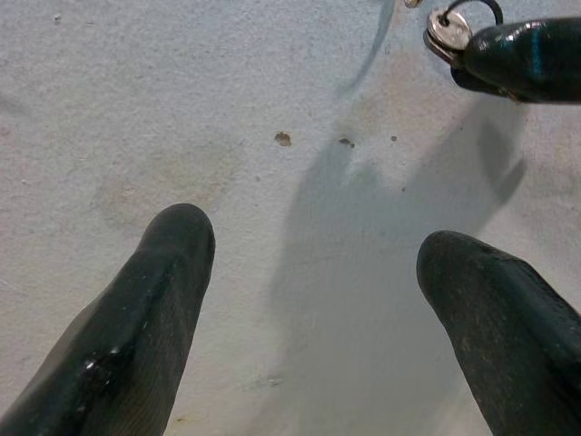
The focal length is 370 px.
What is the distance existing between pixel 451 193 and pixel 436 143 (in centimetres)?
3.7

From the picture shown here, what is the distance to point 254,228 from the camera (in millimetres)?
213

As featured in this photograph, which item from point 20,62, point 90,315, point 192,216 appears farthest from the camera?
point 20,62

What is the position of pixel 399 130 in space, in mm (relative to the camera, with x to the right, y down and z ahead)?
(58, -49, 199)

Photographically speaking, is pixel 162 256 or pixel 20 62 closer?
pixel 162 256

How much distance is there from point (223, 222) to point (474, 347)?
15.3 centimetres

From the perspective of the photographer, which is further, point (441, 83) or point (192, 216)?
point (441, 83)

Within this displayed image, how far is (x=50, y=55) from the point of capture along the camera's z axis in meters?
0.153

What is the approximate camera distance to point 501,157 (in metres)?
0.218

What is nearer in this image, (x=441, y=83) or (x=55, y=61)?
(x=55, y=61)

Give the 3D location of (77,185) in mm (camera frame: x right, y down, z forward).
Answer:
(-109, -17, 181)

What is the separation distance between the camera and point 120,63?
159 millimetres

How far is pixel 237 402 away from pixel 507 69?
27.7cm

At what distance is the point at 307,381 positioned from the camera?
286 mm

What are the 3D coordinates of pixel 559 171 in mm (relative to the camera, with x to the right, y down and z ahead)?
(169, -31, 230)

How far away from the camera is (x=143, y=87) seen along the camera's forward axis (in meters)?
0.166

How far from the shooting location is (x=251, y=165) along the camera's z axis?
194mm

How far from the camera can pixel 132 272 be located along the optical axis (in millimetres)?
68

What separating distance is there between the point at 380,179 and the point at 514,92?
0.084 m

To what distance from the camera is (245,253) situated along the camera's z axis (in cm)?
22.0

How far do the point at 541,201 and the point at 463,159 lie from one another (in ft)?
0.237

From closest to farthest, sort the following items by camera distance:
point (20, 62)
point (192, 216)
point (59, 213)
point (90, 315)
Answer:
point (90, 315), point (192, 216), point (20, 62), point (59, 213)

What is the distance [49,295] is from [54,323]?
2.1 centimetres
